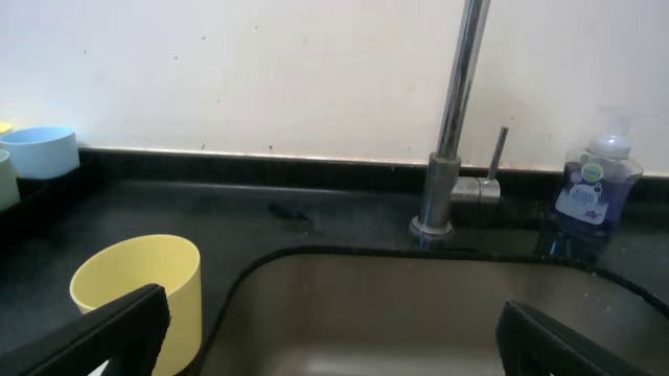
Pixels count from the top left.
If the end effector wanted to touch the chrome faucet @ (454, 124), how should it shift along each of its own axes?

Right 12.9 cm, down 3.8 cm, forward 30.2 cm.

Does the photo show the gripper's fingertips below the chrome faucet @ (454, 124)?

Yes.

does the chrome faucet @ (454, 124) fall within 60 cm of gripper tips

Yes.

